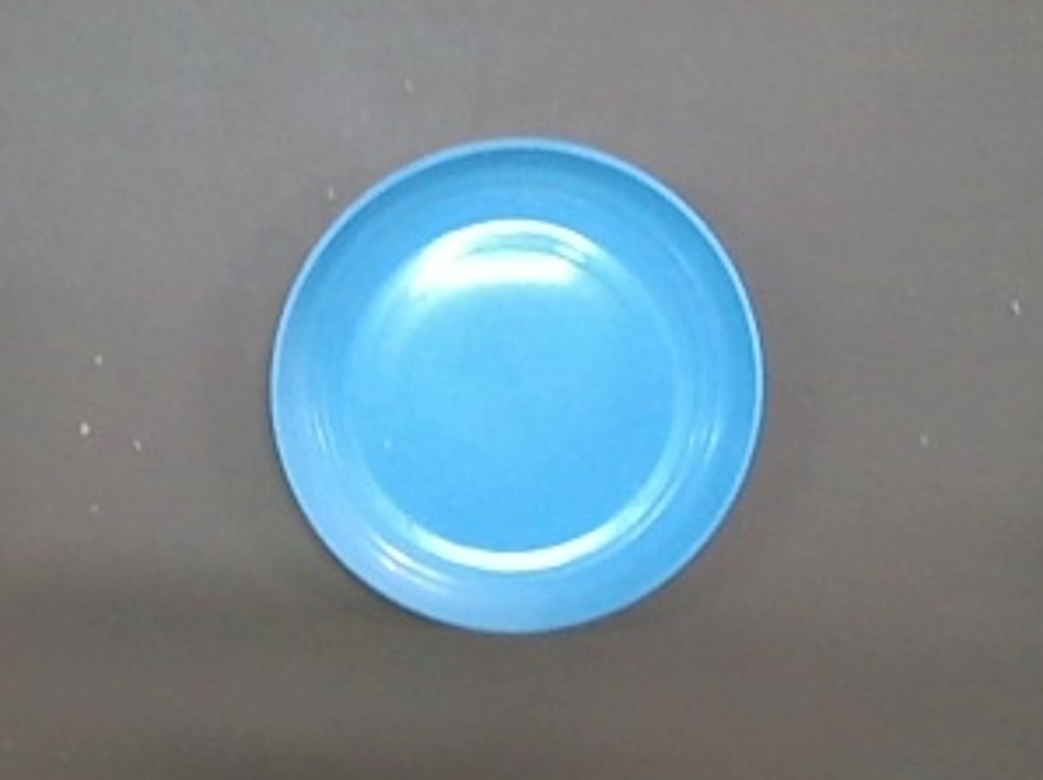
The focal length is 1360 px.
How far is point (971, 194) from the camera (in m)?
0.564
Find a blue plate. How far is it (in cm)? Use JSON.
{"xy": [516, 369], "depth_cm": 56.6}
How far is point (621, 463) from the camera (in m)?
0.572
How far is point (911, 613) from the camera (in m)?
0.591
